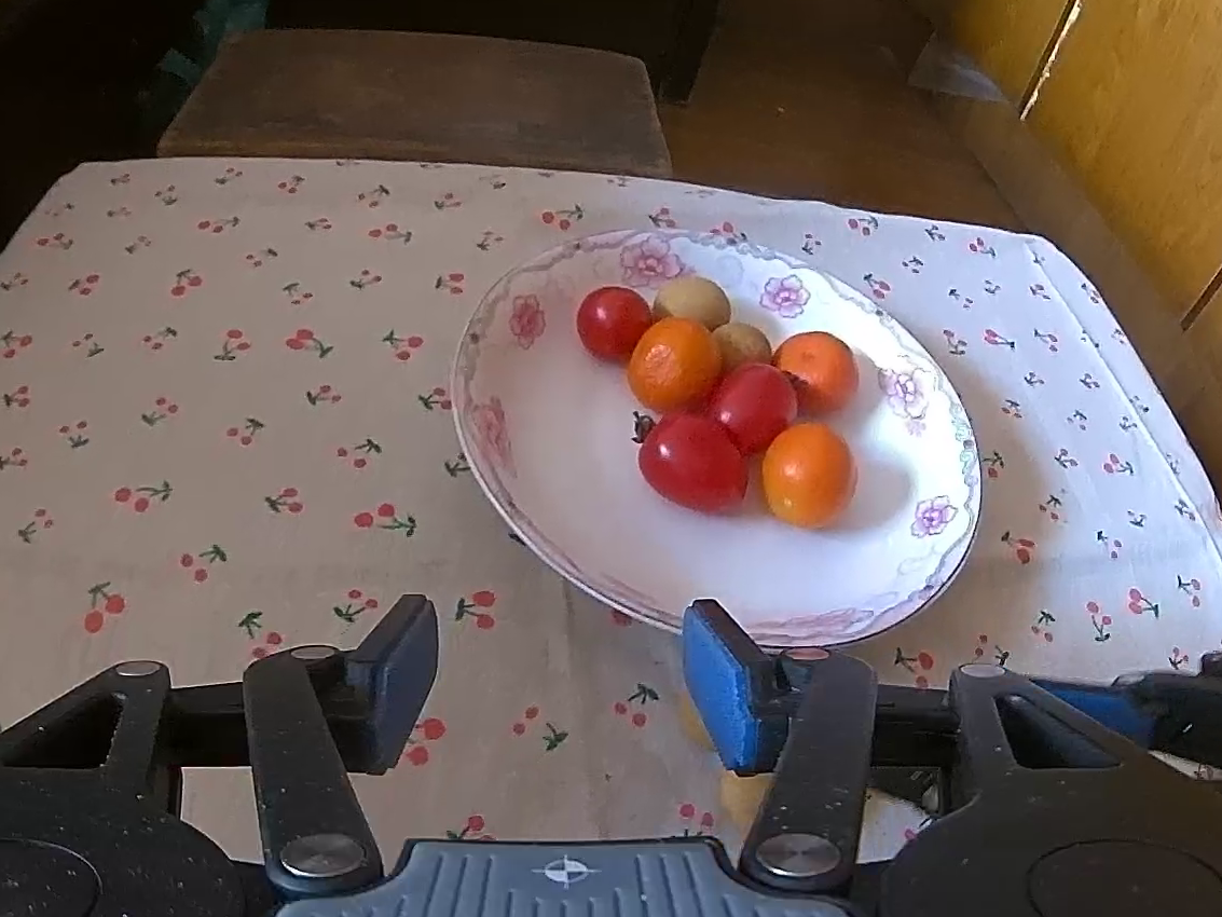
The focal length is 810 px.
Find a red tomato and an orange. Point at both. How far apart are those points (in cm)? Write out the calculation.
Red tomato: at (756, 399), depth ≈ 26.8 cm
Orange: at (810, 467), depth ≈ 25.1 cm
Gap in the image plane ≈ 2.6 cm
Depth gap = 26.8 - 25.1 = 1.7 cm
Distance = sqrt(gap in the image plane^2 + depth gap^2) = sqrt(2.6^2 + 1.7^2) = 3.1 cm
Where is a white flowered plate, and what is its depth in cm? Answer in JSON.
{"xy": [540, 414], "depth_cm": 27.8}
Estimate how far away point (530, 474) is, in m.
0.26
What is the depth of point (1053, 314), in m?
0.39
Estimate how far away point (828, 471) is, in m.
0.25
